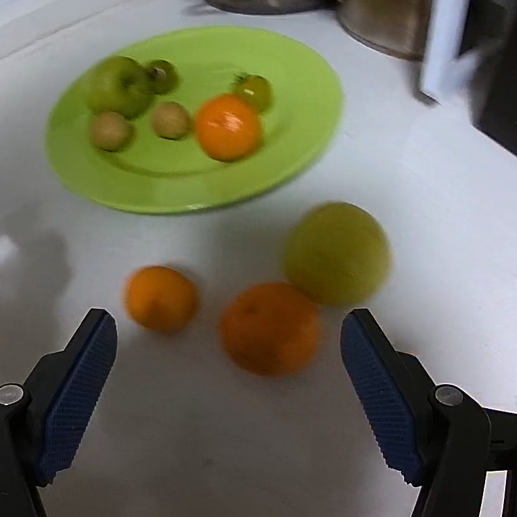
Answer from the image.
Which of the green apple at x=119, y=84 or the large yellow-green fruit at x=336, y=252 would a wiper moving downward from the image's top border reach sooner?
The green apple
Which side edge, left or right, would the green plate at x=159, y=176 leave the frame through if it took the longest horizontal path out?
Right
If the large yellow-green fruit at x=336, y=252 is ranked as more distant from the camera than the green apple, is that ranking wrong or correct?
Wrong
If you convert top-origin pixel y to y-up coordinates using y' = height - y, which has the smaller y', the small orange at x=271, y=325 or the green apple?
The small orange
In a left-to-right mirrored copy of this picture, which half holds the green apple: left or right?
Right
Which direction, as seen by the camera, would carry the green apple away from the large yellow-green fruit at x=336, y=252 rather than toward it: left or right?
Left
